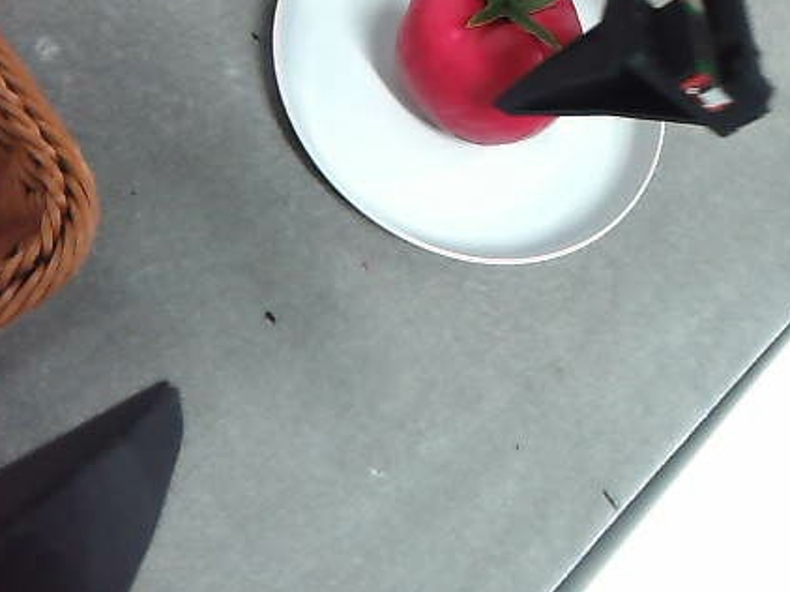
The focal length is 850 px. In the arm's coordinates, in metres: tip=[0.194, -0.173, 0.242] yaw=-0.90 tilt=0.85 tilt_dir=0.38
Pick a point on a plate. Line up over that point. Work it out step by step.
Plate: at (525, 203)
Where the gripper would land: (317, 522)
Gap right in the picture ~ 0.080 m
Gap up in the picture ~ 0.137 m
Picture right, in the arm's axes = (cos(yaw), sin(yaw)) = (cos(-0.90), sin(-0.90)) = (0.622, -0.783)
Picture up, in the arm's axes = (-sin(yaw), cos(yaw)) = (0.783, 0.622)
Move = gap right * picture right + gap up * picture up = 0.080 * (0.622, -0.783) + 0.137 * (0.783, 0.622) = (0.157, 0.023) m
Goal = tip + move = (0.194, -0.173) + (0.157, 0.023) = (0.351, -0.150) m
Length of the move = sqrt(0.157**2 + 0.023**2) = 0.159 m
Lined up before the move (within 0.02 m)? 0.159 >= 0.02, so no
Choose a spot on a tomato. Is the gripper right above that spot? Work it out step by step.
Tomato: at (487, 17)
Where the gripper would land: (317, 522)
Gap right in the picture ~ 0.041 m
Gap up in the picture ~ 0.181 m
Picture right, in the arm's axes = (cos(yaw), sin(yaw)) = (cos(-0.90), sin(-0.90)) = (0.622, -0.783)
Picture up, in the arm's axes = (-sin(yaw), cos(yaw)) = (0.783, 0.622)
Move = gap right * picture right + gap up * picture up = 0.041 * (0.622, -0.783) + 0.181 * (0.783, 0.622) = (0.167, 0.080) m
Goal = tip + move = (0.194, -0.173) + (0.167, 0.080) = (0.361, -0.093) m
Length of the move = sqrt(0.167**2 + 0.080**2) = 0.185 m
Lined up (within 0.02 m)? 0.185 >= 0.02, so no
